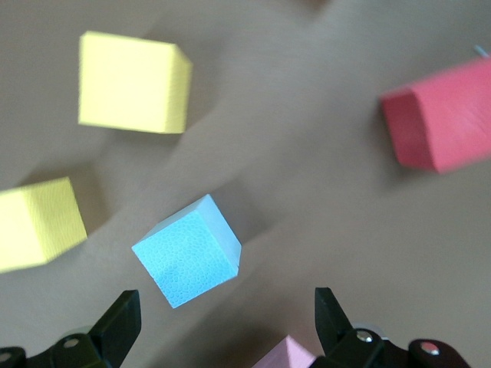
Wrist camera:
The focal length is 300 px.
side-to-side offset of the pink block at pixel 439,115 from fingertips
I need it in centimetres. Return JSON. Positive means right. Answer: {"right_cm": 14.0}
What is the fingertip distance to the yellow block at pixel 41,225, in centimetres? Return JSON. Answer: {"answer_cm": 16.9}
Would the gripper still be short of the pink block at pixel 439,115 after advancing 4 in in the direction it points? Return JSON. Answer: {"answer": false}
